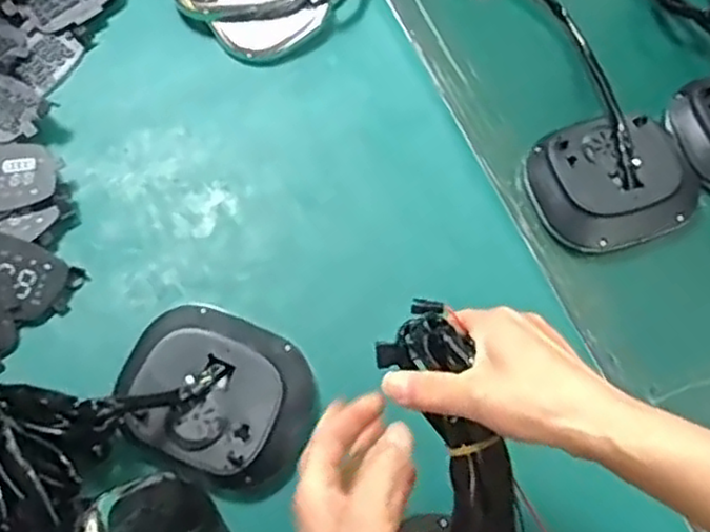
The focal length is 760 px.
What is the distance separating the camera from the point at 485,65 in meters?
0.716

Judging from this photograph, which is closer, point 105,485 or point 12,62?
point 105,485

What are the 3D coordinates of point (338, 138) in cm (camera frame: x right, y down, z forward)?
(-1.5, -11.3, 66.3)

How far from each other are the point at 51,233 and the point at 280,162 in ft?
0.663

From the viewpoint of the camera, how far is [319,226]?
2.071 ft

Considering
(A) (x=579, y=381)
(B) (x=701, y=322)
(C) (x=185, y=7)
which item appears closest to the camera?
(A) (x=579, y=381)

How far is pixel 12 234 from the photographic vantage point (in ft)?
2.007

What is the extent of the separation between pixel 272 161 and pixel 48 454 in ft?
0.957

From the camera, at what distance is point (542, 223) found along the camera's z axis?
660mm

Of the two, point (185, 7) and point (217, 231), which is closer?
point (217, 231)

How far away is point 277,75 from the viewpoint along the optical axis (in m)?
0.697

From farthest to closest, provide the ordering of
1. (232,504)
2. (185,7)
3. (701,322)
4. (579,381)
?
(185,7) > (701,322) > (232,504) > (579,381)

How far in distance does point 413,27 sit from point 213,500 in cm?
46.4

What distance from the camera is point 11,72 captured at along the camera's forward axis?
674 millimetres

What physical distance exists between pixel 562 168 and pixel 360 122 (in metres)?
0.180

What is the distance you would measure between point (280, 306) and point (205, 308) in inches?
2.35

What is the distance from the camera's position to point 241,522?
567 mm

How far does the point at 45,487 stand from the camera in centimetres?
50.2

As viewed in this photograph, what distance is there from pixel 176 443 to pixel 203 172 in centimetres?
23.3

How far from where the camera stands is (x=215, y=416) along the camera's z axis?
566 mm

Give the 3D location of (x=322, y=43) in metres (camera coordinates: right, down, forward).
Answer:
(-0.032, -0.216, 0.723)

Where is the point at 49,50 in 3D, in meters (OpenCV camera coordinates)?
(-0.288, -0.203, 0.700)

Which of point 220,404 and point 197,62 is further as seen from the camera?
point 197,62
